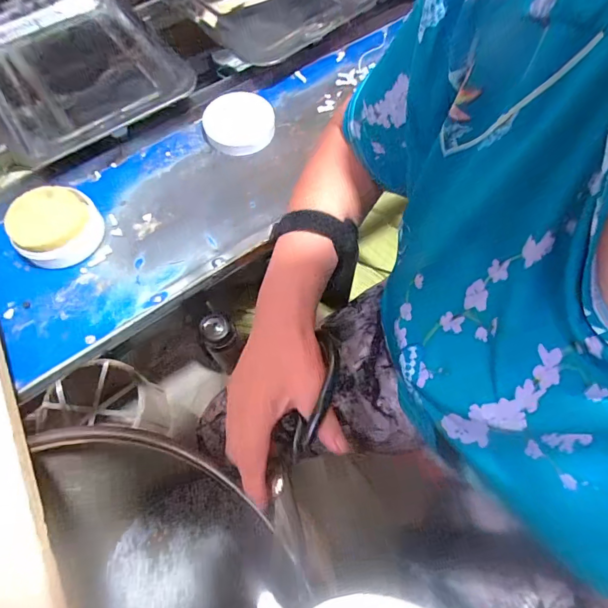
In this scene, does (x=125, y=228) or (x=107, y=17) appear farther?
(x=107, y=17)

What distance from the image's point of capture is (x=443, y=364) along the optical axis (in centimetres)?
25.6

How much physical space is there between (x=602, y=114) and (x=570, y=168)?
2.2cm

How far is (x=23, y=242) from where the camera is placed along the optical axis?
1.551 feet

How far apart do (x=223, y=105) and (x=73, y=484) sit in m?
0.76

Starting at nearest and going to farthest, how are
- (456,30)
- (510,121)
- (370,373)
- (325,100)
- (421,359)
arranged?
1. (510,121)
2. (456,30)
3. (421,359)
4. (370,373)
5. (325,100)

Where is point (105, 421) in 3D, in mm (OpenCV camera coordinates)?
(-415, 246, 827)

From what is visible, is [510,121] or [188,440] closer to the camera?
[510,121]

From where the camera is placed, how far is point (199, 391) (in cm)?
103.2

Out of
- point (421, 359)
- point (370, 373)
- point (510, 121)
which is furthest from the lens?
point (370, 373)

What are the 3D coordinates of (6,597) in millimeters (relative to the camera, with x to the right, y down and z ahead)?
(-234, 231, 312)

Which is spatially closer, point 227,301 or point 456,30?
point 456,30

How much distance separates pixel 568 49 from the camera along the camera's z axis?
0.533 ft

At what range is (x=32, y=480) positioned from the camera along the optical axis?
0.35 m

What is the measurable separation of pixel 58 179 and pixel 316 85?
422mm

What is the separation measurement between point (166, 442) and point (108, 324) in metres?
0.17

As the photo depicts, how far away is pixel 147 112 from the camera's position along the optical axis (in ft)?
1.78

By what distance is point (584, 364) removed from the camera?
199mm

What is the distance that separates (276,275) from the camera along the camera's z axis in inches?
12.31

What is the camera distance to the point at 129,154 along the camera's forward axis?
589 mm

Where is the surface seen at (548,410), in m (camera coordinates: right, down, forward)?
(0.123, 0.054, 0.200)

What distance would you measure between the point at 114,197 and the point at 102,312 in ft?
0.60

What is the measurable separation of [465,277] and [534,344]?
0.05 metres
